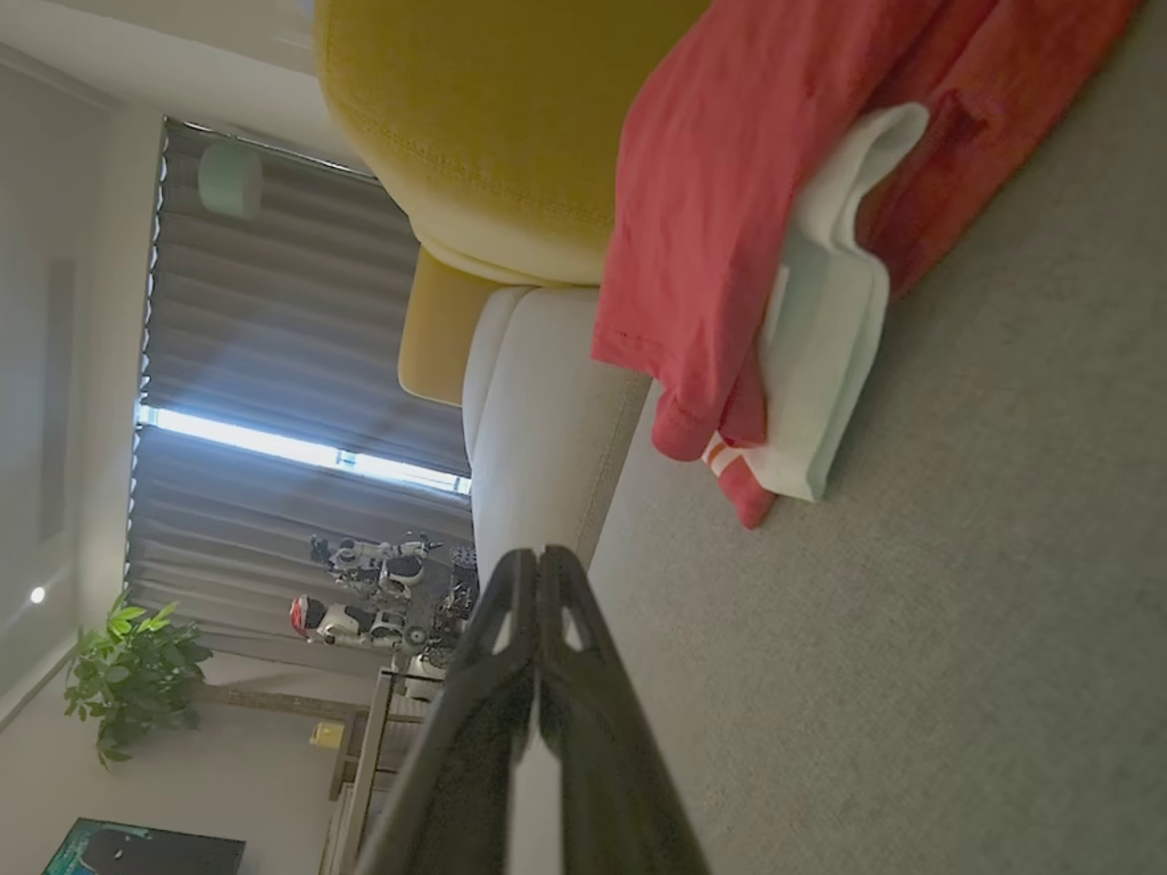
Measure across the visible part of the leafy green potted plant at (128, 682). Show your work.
True size ≈ 72.3 cm
Opposite edges: (79, 717), (199, 632)
Size in pixels = √((199 - 79)² + (717 - 632)²) = 147 px
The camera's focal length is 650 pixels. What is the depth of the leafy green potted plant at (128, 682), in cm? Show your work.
Depth = focal length × true size / size in pixels = 650 × 72.3 / 147 = 319.7 cm
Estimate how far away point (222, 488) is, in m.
3.89
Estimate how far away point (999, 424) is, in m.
0.16
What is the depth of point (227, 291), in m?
3.56
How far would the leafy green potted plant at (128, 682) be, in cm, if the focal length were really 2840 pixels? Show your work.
Depth = focal length × true size / size in pixels = 2840 × 72.3 / 147 = 1396.8 cm
